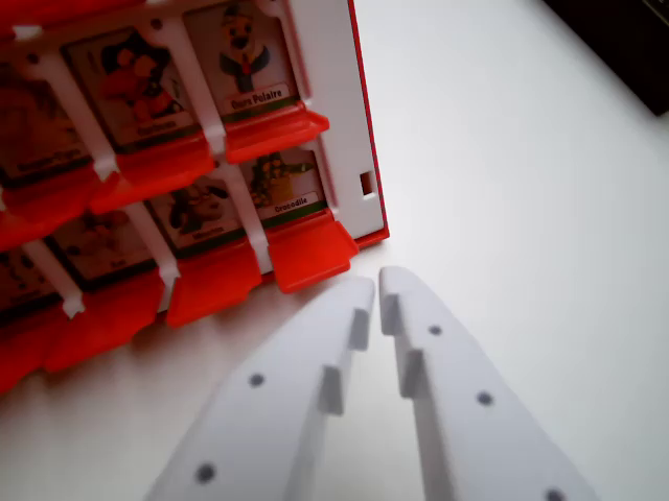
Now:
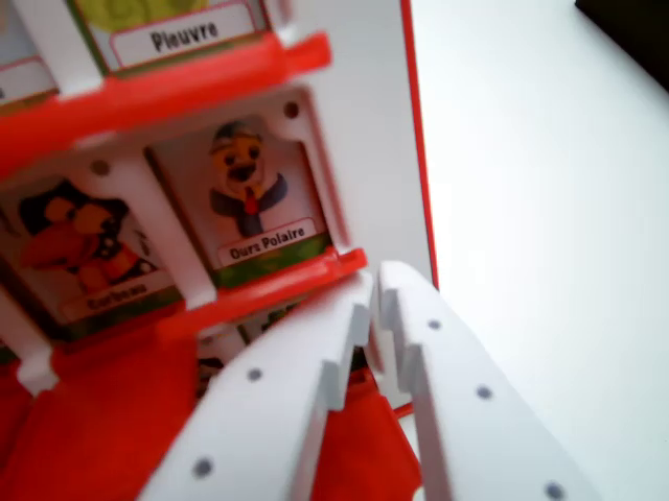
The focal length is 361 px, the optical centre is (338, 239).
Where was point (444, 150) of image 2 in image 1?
[394, 70]
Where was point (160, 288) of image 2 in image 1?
[185, 125]
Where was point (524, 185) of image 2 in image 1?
[453, 98]
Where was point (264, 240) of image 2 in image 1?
[254, 97]
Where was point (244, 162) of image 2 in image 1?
[241, 34]
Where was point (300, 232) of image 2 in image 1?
[279, 93]
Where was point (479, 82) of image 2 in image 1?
[424, 17]
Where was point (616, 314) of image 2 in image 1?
[512, 191]
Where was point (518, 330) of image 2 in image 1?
[440, 200]
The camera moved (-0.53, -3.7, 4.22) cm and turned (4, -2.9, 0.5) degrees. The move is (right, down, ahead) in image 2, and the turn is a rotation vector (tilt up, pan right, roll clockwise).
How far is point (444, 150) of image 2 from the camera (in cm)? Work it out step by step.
In image 1: (394, 70)
Lens distortion: small
Corrected for the turn = (394, 70) rotated by (-4, 2.9, -0.5) degrees = (410, 98)
Disparity in y = 98 - 150 = -52 px
Pixels from centre = 98 - 239 = -141 px
Depth = (focal length * move down - pixels from centre * move ahead) / disparity = (361 * (-3.7) - (-141) * 4.22) / (-52) = (-1335.7 - (-595.02)) / (-52) = -740.68 / (-52) = 14.2 cm
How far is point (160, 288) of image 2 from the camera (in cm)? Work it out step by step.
In image 1: (185, 125)
Lens distortion: small
Corrected for the turn = (185, 125) rotated by (-4, 2.9, -0.5) degrees = (208, 155)
Disparity in y = 155 - 288 = -133 px
Pixels from centre = 155 - 239 = -84 px
Depth = (focal length * move down - pixels from centre * move ahead) / disparity = (361 * (-3.7) - (-84) * 4.22) / (-133) = (-1335.7 - (-354.48)) / (-133) = -981.22 / (-133) = 7.4 cm
